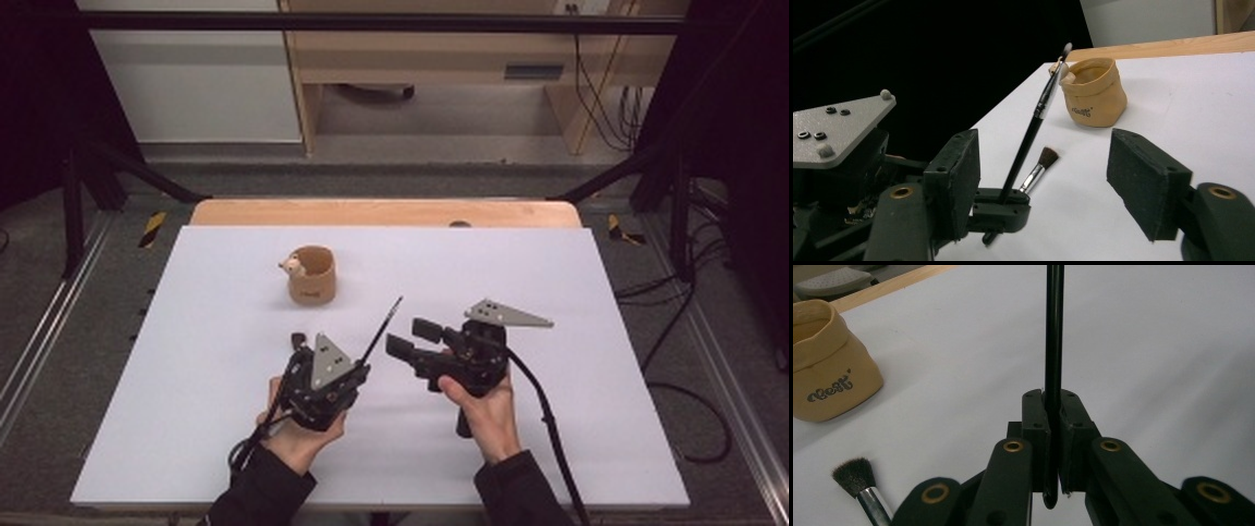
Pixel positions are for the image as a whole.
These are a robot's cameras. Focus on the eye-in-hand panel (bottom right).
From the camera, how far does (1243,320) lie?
262mm

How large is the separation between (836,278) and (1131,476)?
198.3 centimetres

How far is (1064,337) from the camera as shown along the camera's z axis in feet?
0.875

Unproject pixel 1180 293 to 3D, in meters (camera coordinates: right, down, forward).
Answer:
(0.199, -0.130, 0.300)

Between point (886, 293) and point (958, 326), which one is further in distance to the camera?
point (886, 293)

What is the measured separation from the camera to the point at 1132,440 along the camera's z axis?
188 millimetres

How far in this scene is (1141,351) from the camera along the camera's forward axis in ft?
0.805

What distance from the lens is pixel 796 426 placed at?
22.0 centimetres

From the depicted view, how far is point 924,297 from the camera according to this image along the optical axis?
341 millimetres

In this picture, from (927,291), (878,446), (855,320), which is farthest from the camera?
(927,291)

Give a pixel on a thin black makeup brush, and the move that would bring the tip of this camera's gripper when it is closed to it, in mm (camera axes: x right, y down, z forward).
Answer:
(1053, 331), offset (1, -30, -29)

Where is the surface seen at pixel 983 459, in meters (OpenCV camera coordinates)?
(-0.033, 0.051, 0.188)

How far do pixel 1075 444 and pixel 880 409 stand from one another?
0.213 metres

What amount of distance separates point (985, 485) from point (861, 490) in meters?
0.162

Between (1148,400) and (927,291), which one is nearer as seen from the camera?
(1148,400)

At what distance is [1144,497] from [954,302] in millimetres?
337

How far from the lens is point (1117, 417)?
0.202m

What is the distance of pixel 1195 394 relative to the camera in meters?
0.210
